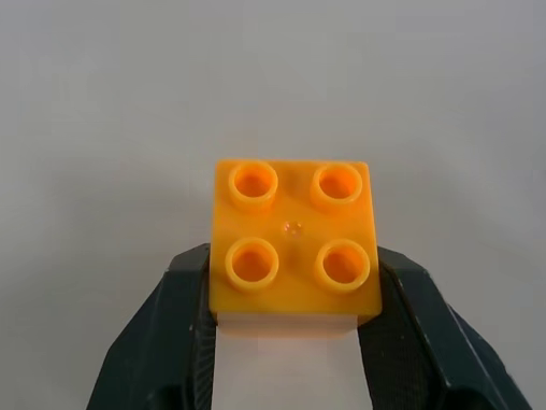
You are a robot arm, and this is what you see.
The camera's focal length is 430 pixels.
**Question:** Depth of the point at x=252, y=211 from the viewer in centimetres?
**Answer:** 8.6 centimetres from the camera.

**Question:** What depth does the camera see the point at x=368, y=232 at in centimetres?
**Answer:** 8.5 centimetres from the camera.

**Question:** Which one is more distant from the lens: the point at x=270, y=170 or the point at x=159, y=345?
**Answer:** The point at x=270, y=170 is further away.

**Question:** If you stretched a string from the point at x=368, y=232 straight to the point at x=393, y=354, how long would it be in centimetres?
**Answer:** ~2.4 centimetres

